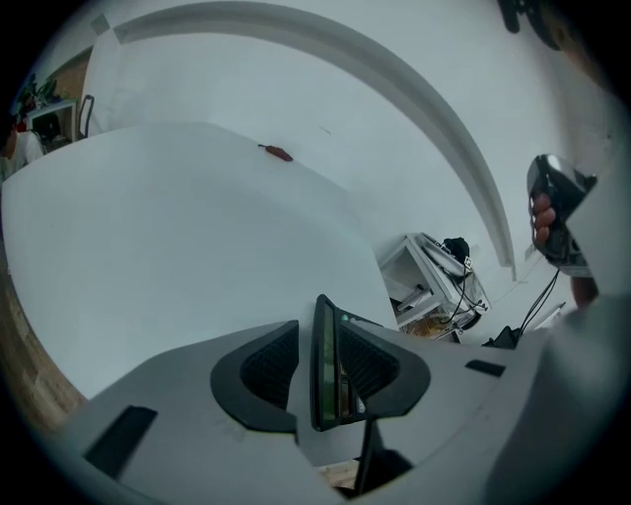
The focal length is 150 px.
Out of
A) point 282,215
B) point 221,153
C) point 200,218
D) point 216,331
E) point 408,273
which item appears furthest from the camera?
point 408,273

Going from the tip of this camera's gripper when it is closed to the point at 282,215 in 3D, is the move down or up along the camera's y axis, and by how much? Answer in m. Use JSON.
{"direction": "up", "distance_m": 0.130}

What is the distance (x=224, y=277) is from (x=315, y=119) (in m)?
0.780

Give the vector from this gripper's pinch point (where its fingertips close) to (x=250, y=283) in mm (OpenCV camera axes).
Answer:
(-87, -14, 60)

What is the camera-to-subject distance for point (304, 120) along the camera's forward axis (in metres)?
0.574

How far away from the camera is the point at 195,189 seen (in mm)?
218

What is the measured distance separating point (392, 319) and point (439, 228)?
97.5 centimetres

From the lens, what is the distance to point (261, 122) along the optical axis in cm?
58.1

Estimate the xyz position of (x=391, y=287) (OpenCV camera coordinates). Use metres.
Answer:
(0.725, 0.347, 1.320)

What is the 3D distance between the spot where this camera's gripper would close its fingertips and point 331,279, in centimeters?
13.8

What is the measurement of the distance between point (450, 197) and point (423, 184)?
0.750 ft

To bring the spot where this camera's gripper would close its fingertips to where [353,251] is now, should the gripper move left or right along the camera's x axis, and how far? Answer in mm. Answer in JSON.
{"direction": "right", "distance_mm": 81}

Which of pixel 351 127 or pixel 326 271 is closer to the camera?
pixel 326 271

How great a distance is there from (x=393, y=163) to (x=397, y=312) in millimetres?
1506

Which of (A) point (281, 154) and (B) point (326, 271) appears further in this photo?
(A) point (281, 154)

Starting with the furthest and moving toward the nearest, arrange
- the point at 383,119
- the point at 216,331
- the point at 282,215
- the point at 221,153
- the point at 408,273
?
1. the point at 408,273
2. the point at 383,119
3. the point at 221,153
4. the point at 282,215
5. the point at 216,331

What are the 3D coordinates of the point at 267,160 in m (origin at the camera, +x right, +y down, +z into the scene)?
(-0.191, -0.360, 0.518)

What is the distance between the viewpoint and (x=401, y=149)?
1.991ft

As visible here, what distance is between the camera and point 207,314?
0.396ft

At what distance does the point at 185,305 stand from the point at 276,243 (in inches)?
6.14

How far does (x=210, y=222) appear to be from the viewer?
194 mm

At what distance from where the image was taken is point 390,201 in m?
0.797

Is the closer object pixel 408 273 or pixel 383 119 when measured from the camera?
pixel 383 119

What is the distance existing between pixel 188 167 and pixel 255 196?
0.177 meters

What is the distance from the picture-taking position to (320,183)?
616 millimetres

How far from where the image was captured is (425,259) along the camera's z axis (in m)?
0.723

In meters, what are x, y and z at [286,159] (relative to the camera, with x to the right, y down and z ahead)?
(-0.142, -0.438, 0.633)
